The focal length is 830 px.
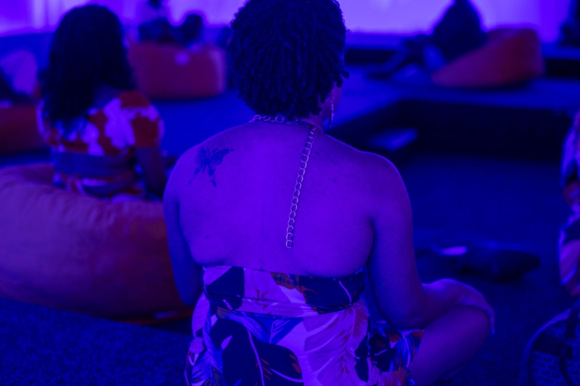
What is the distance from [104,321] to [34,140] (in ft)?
9.27

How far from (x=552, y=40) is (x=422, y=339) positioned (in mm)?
7702

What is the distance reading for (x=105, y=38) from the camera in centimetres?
252

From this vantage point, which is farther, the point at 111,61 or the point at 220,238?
the point at 111,61

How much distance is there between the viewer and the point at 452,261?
3200mm

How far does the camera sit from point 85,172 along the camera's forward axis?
2.67 m

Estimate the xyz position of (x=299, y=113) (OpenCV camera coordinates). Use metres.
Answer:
(0.02, -0.14, 1.45)

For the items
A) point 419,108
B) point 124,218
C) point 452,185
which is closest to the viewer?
point 124,218

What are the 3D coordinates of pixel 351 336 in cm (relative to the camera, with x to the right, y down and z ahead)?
(11, 26, 151)

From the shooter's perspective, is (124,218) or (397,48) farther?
(397,48)

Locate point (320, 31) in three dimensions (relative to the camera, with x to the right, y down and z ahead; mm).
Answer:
(50, -269, 1393)

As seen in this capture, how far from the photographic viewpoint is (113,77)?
8.44 feet

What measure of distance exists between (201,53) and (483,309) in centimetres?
467

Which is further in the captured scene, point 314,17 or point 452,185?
point 452,185

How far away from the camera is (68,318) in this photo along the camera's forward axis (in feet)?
7.02

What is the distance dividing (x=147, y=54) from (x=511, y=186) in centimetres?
282

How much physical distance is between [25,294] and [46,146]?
237 cm

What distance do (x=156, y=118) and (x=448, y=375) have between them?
1.30m

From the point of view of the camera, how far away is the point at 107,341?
2.02 m

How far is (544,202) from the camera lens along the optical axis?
4480mm

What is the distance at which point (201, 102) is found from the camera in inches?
241

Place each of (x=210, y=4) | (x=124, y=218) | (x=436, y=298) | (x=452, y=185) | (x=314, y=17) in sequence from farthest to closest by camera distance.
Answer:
(x=210, y=4) > (x=452, y=185) > (x=124, y=218) > (x=436, y=298) > (x=314, y=17)

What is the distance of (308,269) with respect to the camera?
56.1 inches
